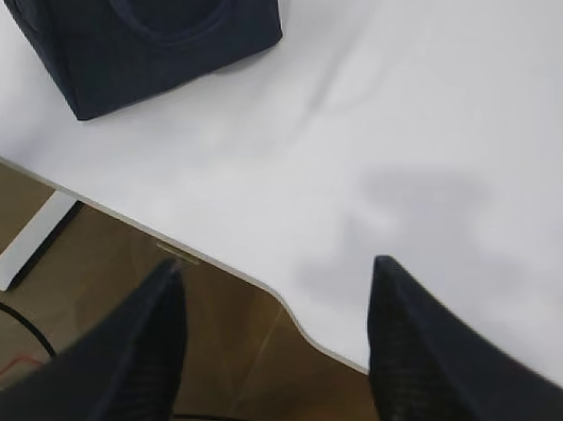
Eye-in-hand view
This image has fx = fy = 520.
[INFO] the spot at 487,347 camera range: 8.3 cm
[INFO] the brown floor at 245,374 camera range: 108.2 cm
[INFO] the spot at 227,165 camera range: 48.3 cm
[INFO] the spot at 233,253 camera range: 44.1 cm
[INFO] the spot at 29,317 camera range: 111.9 cm
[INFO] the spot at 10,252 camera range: 116.8 cm
